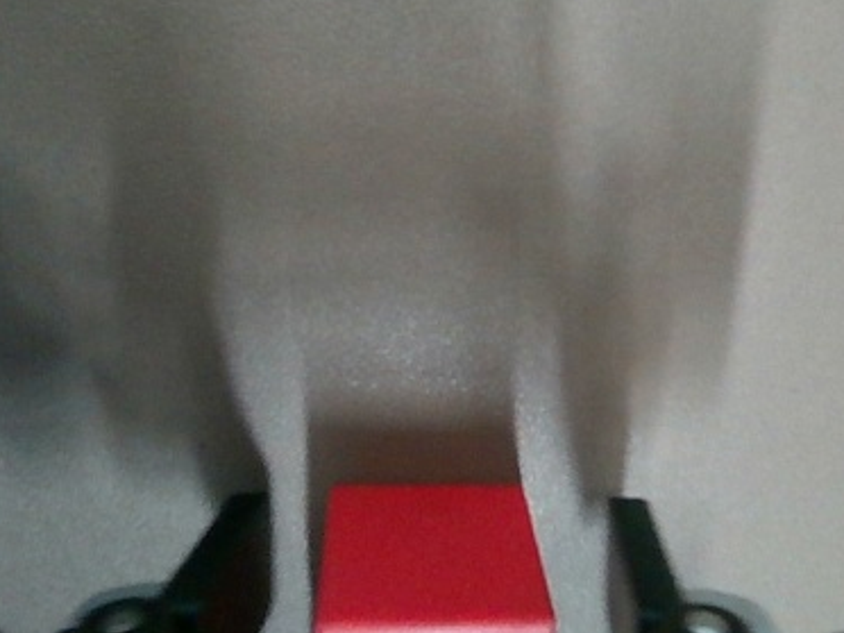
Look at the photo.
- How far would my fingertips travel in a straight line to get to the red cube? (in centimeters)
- 4.3 cm
